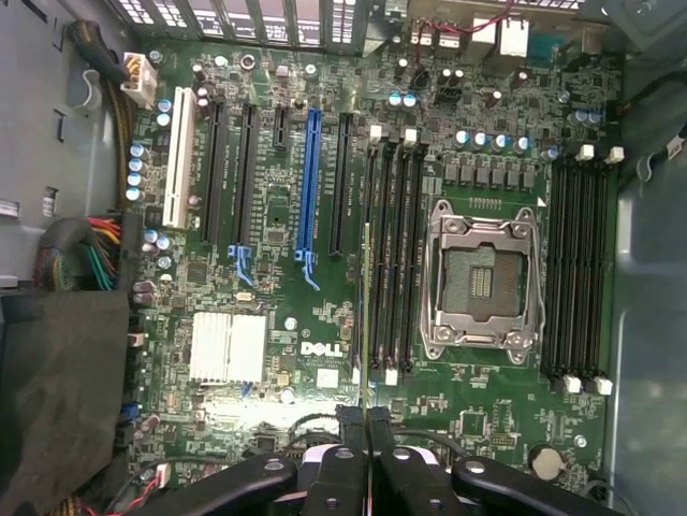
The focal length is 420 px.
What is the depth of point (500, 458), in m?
0.274
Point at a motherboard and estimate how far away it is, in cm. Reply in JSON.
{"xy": [380, 228], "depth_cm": 27.4}
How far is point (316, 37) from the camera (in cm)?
26.3
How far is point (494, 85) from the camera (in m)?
0.282
